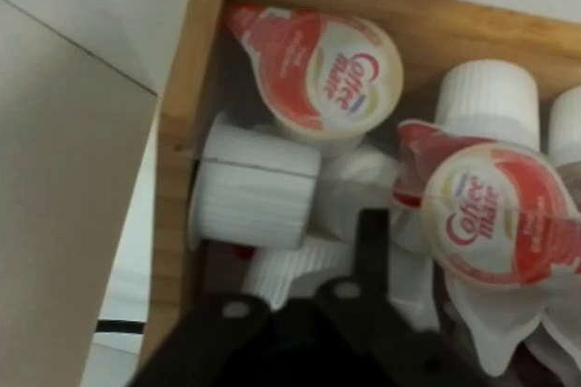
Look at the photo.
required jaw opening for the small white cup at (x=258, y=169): 1 inch.
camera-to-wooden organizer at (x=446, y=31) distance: 7 inches.
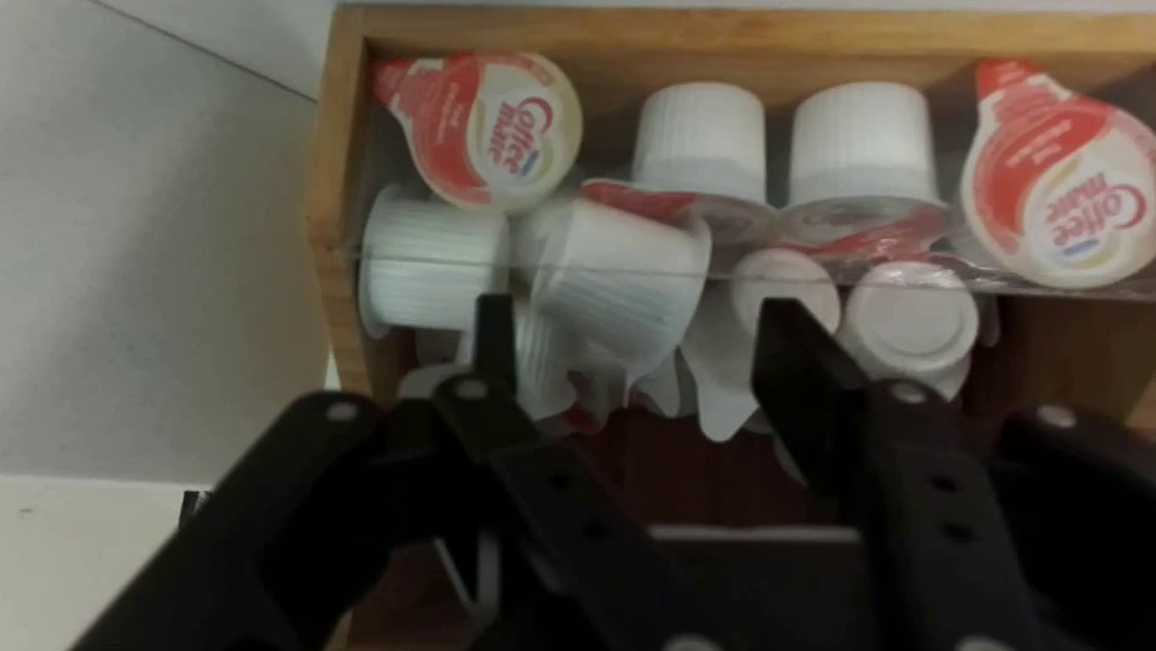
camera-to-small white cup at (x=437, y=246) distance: 6 inches.
